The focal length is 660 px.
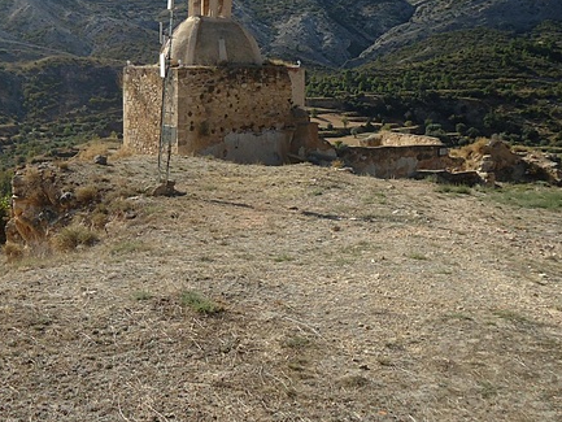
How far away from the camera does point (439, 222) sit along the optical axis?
26.5 feet

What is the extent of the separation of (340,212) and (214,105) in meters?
4.43

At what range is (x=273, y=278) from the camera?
5.85 m

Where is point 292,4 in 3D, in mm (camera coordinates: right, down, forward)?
(1144, -20160, 63086)

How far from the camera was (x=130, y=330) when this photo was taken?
4537 mm

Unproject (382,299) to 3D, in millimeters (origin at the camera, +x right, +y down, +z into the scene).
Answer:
(788, 689, 5443)

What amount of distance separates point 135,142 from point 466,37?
42523mm

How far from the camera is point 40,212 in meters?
8.64

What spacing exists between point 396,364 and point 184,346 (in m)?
1.36

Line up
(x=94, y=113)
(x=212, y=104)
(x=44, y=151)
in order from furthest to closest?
1. (x=94, y=113)
2. (x=44, y=151)
3. (x=212, y=104)

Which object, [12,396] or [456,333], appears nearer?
[12,396]

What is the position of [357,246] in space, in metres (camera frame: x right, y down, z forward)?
(0.77, 0.35, 6.93)

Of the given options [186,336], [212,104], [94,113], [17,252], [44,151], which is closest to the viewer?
[186,336]

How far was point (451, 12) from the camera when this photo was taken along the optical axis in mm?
55642

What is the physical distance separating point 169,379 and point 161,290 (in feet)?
4.68

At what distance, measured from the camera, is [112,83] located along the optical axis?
170 feet

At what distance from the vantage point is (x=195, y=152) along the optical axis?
38.9ft

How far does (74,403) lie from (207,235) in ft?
11.5

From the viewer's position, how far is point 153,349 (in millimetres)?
4301

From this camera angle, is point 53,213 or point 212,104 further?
point 212,104

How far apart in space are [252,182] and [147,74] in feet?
13.4

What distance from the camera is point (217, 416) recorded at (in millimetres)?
3630

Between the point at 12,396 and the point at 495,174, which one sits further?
the point at 495,174
